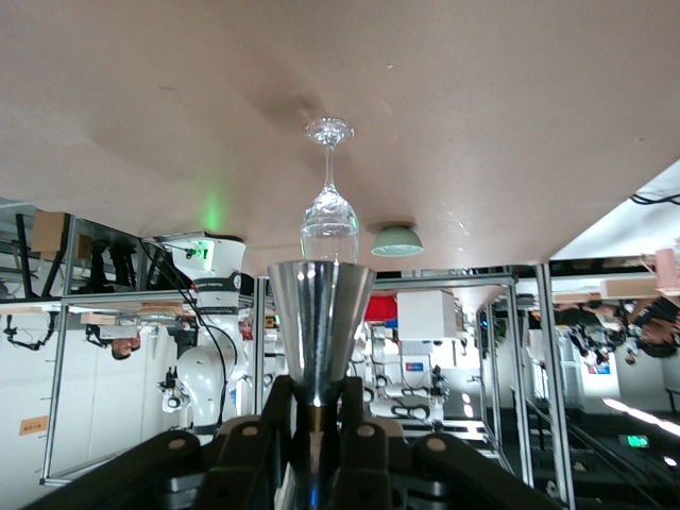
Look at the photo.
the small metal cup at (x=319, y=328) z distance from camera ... 13.9 centimetres
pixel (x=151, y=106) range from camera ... 49.7 centimetres
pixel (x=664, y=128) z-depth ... 57.4 centimetres
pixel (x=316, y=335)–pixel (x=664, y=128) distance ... 66.7 centimetres
